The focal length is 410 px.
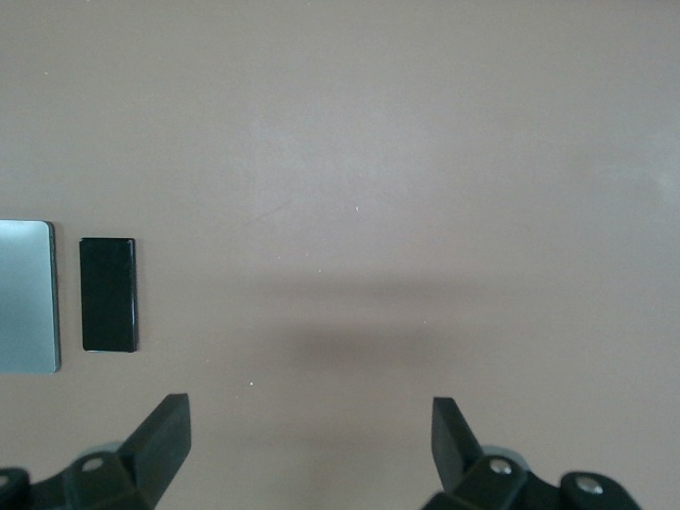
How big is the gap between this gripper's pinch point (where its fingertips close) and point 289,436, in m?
0.466

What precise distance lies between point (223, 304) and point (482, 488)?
50.6 centimetres

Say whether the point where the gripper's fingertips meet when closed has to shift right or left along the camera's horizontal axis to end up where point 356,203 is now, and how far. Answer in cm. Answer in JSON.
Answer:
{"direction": "right", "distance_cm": 2.9}

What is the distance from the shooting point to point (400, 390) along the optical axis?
1.885 feet

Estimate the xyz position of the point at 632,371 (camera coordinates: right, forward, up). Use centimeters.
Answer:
(40.7, 57.1, -16.1)

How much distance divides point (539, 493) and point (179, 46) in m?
0.601

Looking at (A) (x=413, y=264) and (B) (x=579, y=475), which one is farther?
(A) (x=413, y=264)

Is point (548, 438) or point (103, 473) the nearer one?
point (103, 473)

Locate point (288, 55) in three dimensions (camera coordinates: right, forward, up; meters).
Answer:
(-0.070, 0.530, 0.260)

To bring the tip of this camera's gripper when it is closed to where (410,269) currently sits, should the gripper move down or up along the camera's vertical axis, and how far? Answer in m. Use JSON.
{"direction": "up", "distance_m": 0.043}

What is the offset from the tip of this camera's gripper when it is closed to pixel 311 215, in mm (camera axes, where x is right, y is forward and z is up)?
(-30, 387, 115)

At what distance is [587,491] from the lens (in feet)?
0.305

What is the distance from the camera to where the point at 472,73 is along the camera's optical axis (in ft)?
1.743

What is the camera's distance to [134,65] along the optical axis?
53.2cm

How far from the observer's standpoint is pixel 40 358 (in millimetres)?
566

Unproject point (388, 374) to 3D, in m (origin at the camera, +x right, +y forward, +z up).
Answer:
(0.063, 0.572, -0.164)

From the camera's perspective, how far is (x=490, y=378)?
57.2 centimetres

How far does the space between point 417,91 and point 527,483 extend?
0.514m

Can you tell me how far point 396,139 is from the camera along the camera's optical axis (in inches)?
21.27

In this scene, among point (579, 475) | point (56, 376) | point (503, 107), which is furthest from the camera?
point (56, 376)

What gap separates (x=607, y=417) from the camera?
1.895 feet

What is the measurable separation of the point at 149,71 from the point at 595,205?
61.7 centimetres

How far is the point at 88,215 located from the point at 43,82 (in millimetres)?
180

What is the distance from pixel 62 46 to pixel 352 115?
38.7 centimetres

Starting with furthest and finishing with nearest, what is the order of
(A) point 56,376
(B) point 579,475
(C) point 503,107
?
(A) point 56,376, (C) point 503,107, (B) point 579,475

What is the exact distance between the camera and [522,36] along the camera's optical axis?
52.6 centimetres

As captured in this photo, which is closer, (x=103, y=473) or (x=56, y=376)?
(x=103, y=473)
